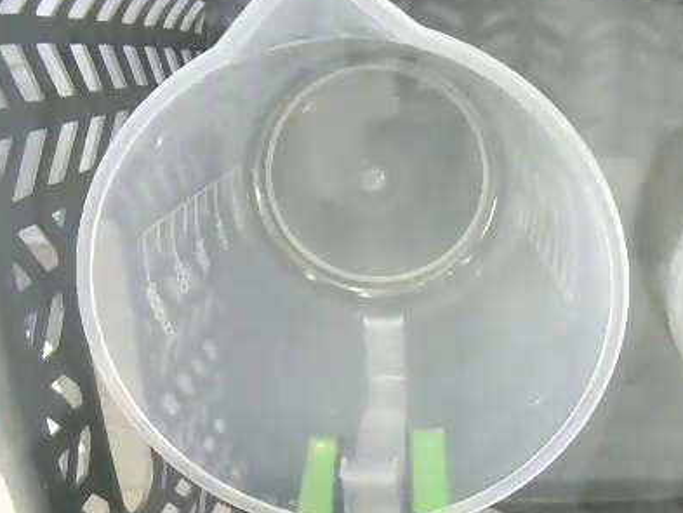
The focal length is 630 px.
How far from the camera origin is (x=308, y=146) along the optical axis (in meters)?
0.20

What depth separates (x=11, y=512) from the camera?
1278mm

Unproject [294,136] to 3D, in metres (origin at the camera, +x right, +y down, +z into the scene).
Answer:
(-0.014, -0.038, 0.194)

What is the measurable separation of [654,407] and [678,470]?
3.8 cm

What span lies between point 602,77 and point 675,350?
107 millimetres

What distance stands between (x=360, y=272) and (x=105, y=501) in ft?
0.35

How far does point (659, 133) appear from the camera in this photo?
195 millimetres

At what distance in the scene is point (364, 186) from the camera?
199 millimetres

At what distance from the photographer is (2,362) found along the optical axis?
0.11m

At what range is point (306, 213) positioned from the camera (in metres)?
0.20

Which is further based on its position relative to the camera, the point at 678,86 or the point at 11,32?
the point at 678,86

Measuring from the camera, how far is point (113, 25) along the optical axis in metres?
0.14

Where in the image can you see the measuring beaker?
(351, 225)

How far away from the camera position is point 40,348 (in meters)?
0.12

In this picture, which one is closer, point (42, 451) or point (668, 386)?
point (42, 451)

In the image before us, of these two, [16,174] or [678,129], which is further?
[678,129]

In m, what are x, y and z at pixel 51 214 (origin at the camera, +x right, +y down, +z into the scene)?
(-0.060, -0.009, 0.121)
